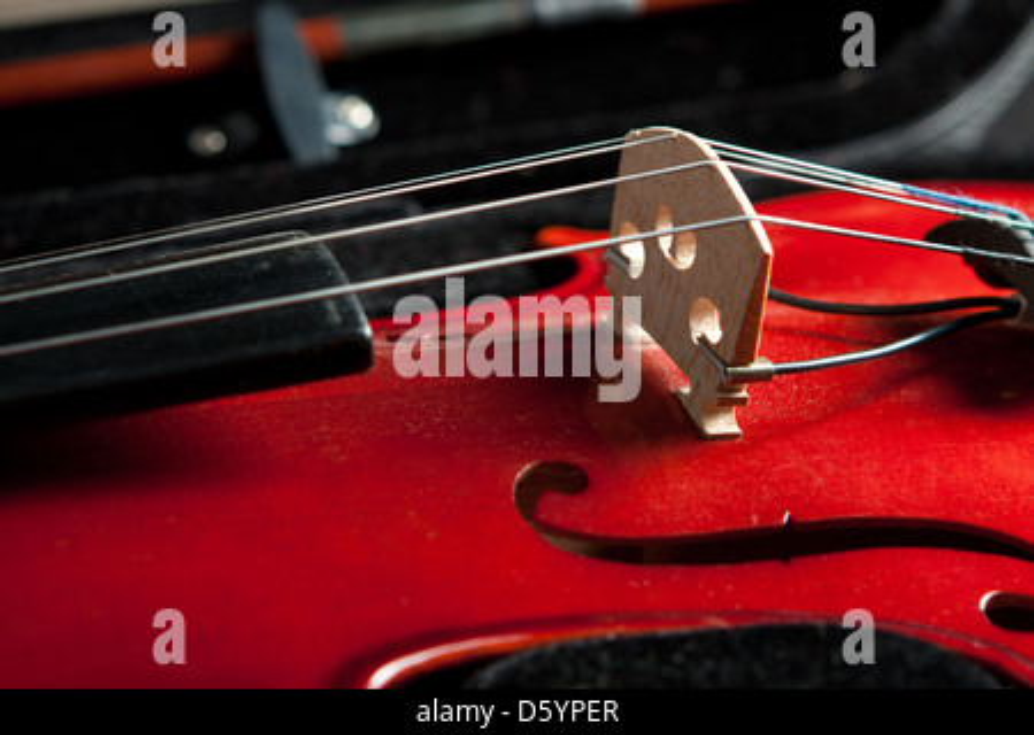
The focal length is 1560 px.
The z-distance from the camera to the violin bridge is 17.2 centimetres.
